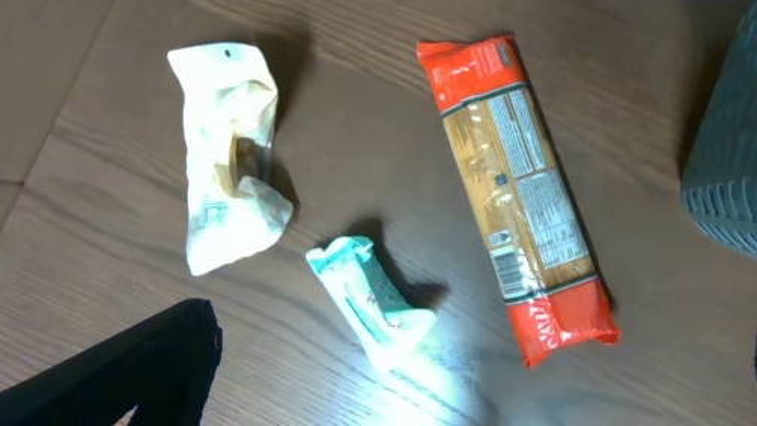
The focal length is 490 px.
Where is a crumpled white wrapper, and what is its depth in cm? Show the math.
Position in the image: (229, 155)
Endpoints: (222, 42), (242, 258)
Apparent size = √((242 - 222)² + (258 - 42)²) = 217 px
Physical size ≈ 20.6 cm
Depth = focal length · physical size / apparent size = 490 · 20.6 / 217 = 46.5 cm
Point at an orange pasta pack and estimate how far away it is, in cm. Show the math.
Position in the image: (519, 191)
Endpoints: (467, 42), (572, 343)
Apparent size = √((572 - 467)² + (343 - 42)²) = 319 px
Physical size ≈ 28.3 cm
Depth = focal length · physical size / apparent size = 490 · 28.3 / 319 = 43.5 cm
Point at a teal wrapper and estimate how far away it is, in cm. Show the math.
Position in the image: (366, 298)
Endpoints: (324, 247), (411, 347)
Apparent size = √((411 - 324)² + (347 - 247)²) = 133 px
Physical size ≈ 11.8 cm
Depth = focal length · physical size / apparent size = 490 · 11.8 / 133 = 43.5 cm
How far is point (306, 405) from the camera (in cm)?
46.5
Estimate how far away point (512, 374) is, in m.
0.449
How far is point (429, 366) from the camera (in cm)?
45.7
